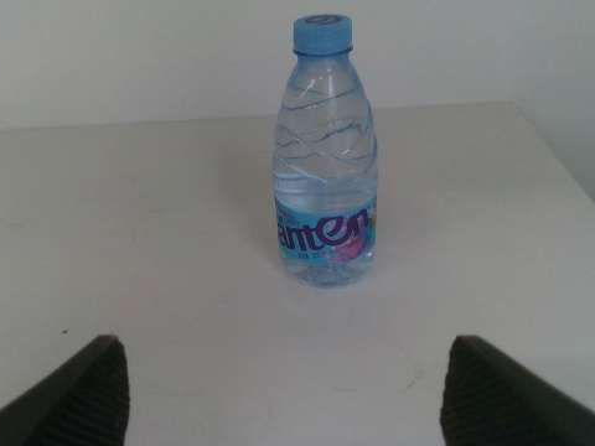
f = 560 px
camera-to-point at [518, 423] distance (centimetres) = 9.1
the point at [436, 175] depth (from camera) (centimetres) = 49.5
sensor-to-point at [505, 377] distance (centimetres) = 9.8
